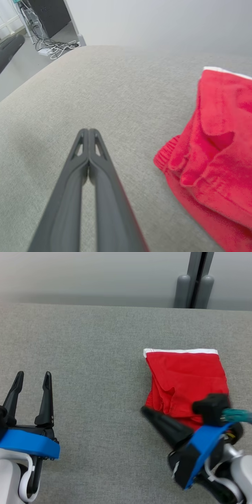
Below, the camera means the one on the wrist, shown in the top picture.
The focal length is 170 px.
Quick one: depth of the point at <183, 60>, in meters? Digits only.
0.361

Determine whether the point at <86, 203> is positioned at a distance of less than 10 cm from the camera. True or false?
false

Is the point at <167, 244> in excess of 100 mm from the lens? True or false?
true

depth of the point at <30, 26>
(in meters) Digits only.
1.682

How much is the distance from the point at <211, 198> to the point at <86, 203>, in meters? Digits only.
0.127

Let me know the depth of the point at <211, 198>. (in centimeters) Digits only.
13.2

